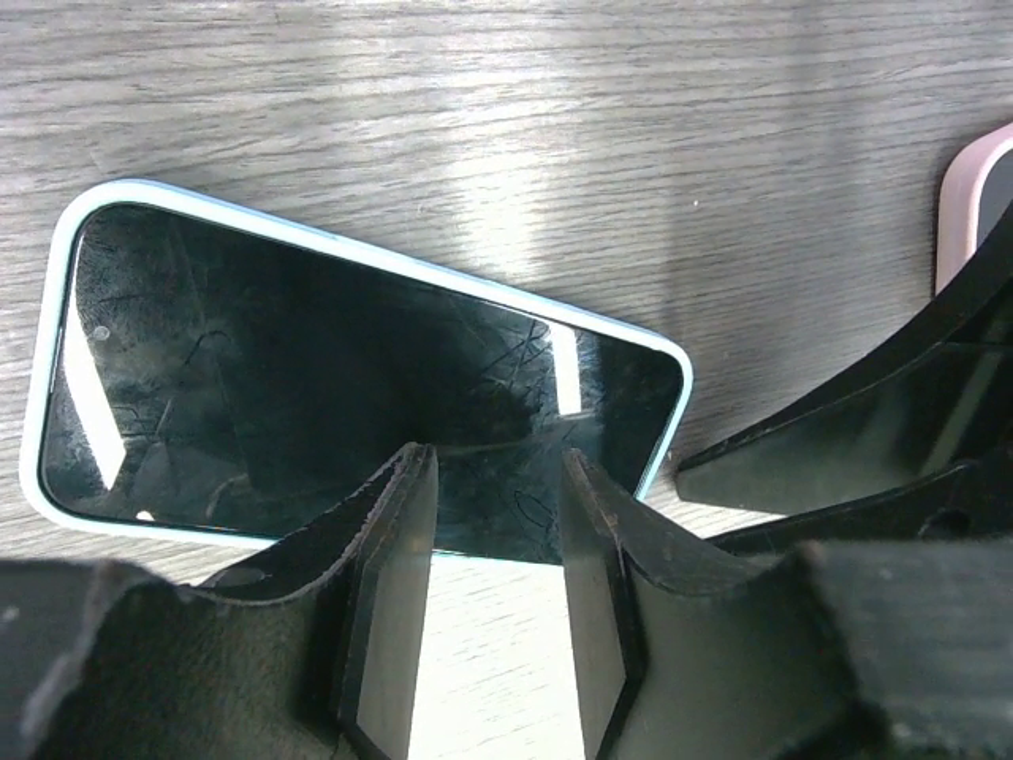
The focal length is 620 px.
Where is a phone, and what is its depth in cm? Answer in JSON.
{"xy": [238, 360], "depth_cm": 13.7}
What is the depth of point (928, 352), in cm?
14.4
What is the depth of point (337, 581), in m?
0.068
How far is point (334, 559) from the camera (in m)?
0.078
